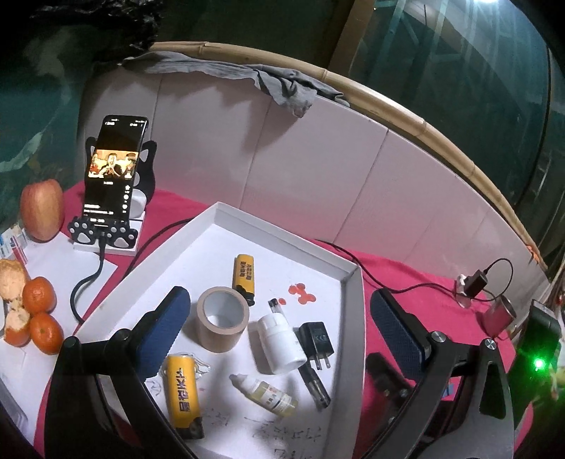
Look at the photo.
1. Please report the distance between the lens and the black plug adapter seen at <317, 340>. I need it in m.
about 0.213 m
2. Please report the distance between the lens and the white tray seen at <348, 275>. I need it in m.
about 0.336 m
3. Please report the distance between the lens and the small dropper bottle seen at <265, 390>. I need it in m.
about 0.155 m
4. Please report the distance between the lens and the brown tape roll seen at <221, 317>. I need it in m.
about 0.199 m
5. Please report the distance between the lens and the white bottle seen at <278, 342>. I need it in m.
about 0.188 m
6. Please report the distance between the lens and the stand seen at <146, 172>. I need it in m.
about 0.263 m
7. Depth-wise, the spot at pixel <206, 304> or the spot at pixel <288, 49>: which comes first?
the spot at pixel <206, 304>
